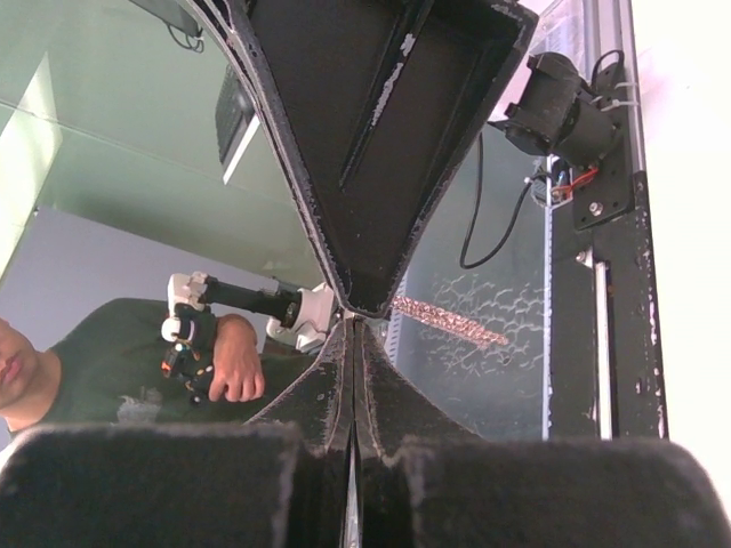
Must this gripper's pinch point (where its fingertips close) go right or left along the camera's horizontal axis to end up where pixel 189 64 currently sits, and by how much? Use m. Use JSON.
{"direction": "left", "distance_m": 0.451}

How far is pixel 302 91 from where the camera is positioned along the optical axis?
0.359 ft

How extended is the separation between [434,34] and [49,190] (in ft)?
6.977

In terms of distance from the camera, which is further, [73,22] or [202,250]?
[202,250]

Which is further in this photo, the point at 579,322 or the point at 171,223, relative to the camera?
the point at 171,223

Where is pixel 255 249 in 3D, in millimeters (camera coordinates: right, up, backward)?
(-469, 104, -2092)

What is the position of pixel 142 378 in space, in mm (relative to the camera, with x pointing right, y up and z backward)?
(-427, -200, -931)

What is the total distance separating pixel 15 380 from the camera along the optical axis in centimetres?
86.4

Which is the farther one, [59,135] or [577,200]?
[59,135]

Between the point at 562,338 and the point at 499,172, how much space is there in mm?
296

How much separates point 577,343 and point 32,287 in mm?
2061

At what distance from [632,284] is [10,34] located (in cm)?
150.9

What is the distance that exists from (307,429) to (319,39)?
0.082 meters

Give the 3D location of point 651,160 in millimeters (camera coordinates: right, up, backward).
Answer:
(286, 114, -492)

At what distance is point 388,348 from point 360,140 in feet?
2.534

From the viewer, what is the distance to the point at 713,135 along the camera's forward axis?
1.442 ft

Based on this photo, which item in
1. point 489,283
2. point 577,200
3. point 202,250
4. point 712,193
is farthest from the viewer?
point 202,250

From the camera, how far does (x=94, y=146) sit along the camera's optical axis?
1.580m

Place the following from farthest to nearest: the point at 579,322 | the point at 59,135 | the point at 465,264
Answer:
the point at 59,135 > the point at 465,264 > the point at 579,322

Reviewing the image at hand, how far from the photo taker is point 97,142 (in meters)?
1.562

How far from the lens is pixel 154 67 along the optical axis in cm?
127.4

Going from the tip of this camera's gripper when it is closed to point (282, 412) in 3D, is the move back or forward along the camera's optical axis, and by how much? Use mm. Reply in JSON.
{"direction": "back", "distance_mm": 69}

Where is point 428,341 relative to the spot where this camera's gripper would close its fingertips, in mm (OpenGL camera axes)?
(100, -87, -606)

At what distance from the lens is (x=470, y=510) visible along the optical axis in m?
0.030

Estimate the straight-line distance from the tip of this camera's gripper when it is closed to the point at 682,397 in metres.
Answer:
0.365

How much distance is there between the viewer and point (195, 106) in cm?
138.9

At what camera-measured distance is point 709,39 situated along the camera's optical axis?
1.556ft
